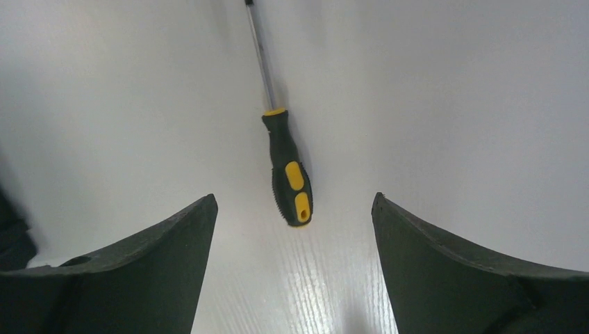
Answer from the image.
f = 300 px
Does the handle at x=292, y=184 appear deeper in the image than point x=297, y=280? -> No.
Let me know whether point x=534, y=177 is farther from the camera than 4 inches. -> Yes.
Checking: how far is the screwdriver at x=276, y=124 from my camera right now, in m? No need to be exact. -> Approximately 0.19 metres.
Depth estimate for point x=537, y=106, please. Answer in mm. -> Approximately 188 millimetres.
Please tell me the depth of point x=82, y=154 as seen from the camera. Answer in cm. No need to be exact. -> Approximately 21 centimetres.
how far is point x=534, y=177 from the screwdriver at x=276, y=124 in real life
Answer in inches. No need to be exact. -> Approximately 7 inches.
